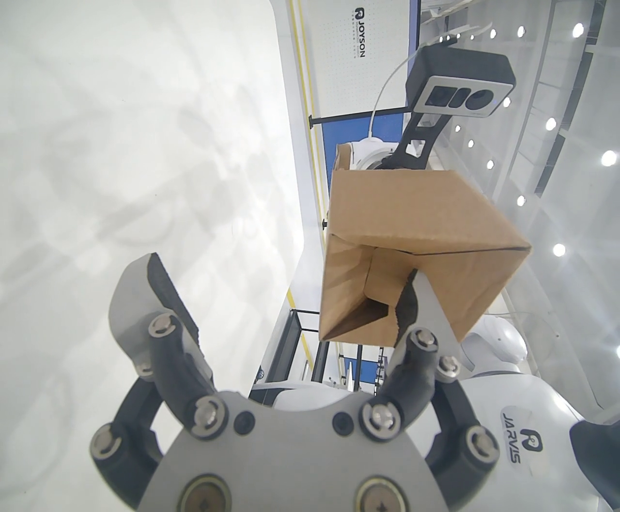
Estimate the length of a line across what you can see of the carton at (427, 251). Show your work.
True size ~ 8.4 cm
Endpoints: (326, 241), (523, 261)
Size in the image = sqrt((523 - 326)**2 + (261 - 241)**2) = 198 px
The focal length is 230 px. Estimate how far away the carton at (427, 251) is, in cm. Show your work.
Depth = focal length * true size / size in the image = 230 * 8.4 / 198 = 9.8 cm
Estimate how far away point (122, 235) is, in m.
0.190
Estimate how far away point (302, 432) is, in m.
0.056
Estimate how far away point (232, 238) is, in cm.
35.6
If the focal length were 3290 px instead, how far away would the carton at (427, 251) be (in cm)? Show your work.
Depth = focal length * true size / size in the image = 3290 * 8.4 / 198 = 139.6 cm
